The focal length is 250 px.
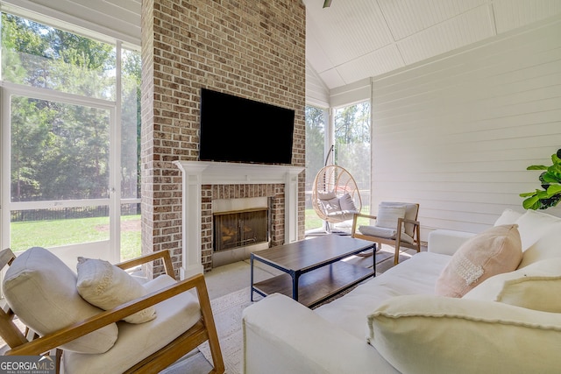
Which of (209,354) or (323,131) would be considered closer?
(209,354)

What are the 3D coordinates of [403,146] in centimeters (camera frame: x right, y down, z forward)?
(219, -72, 436)

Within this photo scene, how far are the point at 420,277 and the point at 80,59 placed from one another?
3.98 meters

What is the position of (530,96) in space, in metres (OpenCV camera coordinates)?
(3.24, -1.17, 3.18)

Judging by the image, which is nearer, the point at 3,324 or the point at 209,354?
the point at 3,324

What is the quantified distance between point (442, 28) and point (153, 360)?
5.00 meters

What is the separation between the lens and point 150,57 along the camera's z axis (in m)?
2.60

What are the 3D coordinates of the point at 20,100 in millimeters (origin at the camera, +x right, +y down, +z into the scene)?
(-2552, -852, 2408)

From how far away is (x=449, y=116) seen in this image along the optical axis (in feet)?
12.6

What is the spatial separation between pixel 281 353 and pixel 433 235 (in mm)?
2102

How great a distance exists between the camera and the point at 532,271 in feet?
2.59

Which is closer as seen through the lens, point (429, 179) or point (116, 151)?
point (116, 151)

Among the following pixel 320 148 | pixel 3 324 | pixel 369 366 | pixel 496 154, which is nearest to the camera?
pixel 369 366

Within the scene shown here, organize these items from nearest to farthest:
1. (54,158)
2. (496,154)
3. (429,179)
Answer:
(54,158)
(496,154)
(429,179)

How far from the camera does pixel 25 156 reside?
244 centimetres

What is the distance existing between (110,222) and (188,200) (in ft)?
3.68

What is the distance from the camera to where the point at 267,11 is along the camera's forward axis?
3.43 m

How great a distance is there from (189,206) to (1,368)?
1.83m

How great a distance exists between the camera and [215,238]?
3.11m

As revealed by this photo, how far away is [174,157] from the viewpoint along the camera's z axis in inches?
106

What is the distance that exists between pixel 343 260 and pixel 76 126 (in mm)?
3480

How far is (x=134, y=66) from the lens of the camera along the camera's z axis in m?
3.13

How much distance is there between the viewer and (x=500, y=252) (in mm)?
1131
